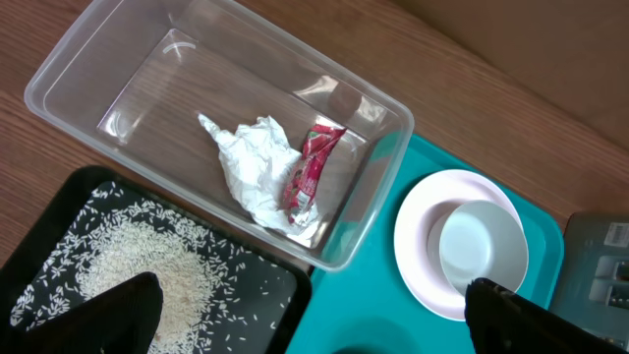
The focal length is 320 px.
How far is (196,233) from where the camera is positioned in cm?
36.0

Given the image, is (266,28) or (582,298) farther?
(582,298)

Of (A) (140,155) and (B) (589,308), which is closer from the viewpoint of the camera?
(A) (140,155)

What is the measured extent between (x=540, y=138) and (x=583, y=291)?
0.222 m

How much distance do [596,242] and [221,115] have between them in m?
0.516

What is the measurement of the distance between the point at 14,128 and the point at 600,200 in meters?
0.792

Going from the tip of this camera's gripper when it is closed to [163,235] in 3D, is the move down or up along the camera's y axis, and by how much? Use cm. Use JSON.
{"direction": "down", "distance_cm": 3.0}

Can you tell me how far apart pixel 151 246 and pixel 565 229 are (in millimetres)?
563

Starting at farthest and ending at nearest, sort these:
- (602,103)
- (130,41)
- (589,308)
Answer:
(602,103)
(589,308)
(130,41)

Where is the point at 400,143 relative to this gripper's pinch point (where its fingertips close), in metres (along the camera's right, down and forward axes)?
(0.088, -0.070, 0.230)

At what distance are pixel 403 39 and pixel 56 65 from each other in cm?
41.4

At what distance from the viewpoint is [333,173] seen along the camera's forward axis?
0.406 meters

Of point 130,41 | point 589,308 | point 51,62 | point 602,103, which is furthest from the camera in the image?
point 602,103

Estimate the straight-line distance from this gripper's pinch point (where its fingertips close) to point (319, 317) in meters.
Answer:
0.306

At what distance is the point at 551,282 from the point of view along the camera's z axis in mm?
437

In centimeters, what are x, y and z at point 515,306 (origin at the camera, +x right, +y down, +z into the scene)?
(4.7, 3.0, 7.4)

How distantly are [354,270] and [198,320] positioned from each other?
0.186 metres

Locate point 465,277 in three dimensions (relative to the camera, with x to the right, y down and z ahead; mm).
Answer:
(195, 129, 412)

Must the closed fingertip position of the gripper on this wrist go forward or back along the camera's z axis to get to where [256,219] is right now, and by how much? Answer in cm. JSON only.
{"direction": "forward", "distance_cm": 25.5}

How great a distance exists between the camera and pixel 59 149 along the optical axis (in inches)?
13.65

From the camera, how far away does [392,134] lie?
0.354 meters

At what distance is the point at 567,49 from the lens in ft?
1.324

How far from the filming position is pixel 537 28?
39.9 centimetres

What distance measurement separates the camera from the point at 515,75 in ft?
1.581

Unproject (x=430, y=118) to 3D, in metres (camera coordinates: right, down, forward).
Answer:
(0.164, -0.085, 0.451)

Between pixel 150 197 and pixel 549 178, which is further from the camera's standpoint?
pixel 549 178

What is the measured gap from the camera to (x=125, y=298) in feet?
0.254
